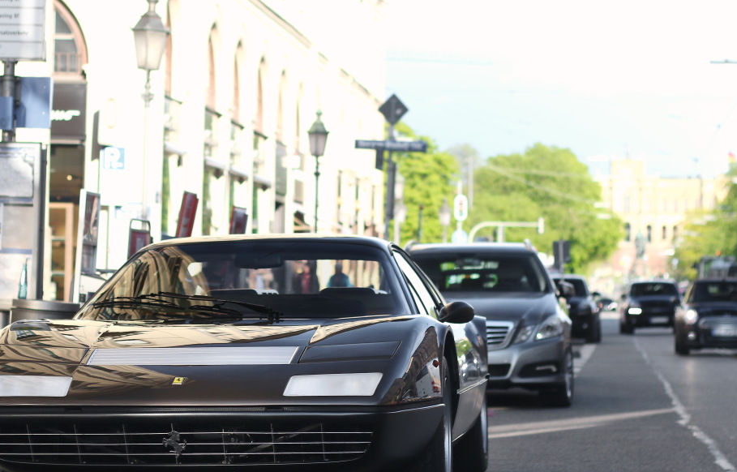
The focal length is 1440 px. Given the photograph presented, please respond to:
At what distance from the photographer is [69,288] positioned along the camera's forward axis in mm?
25889

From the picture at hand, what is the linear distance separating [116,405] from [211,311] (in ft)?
3.49

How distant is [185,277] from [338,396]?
5.56 ft

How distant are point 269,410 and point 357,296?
4.55 ft

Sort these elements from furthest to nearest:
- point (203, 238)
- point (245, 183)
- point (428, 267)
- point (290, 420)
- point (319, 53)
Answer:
point (319, 53) > point (245, 183) > point (428, 267) > point (203, 238) > point (290, 420)

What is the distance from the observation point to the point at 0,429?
601cm

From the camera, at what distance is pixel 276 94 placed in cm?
4198

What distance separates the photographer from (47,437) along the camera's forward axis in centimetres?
597

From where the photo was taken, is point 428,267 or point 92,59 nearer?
point 428,267

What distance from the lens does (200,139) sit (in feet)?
109

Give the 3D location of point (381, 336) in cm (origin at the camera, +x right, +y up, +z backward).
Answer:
(6, -44, -633)

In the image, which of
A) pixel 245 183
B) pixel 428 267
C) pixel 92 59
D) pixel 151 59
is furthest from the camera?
pixel 245 183

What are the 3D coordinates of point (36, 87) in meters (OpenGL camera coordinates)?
(-3.02, 1.35, -12.99)

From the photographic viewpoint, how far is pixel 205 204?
3451cm

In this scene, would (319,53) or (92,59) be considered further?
(319,53)

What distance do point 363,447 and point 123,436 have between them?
999 mm

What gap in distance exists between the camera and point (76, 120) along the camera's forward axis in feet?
84.8

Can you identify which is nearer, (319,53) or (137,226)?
(137,226)

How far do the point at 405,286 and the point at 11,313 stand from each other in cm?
377

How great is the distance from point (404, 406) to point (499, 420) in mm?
6938

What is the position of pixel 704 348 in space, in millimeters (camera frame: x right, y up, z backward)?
(6923, -2320, -29929)

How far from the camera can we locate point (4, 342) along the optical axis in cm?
639

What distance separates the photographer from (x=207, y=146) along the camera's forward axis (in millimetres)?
34496
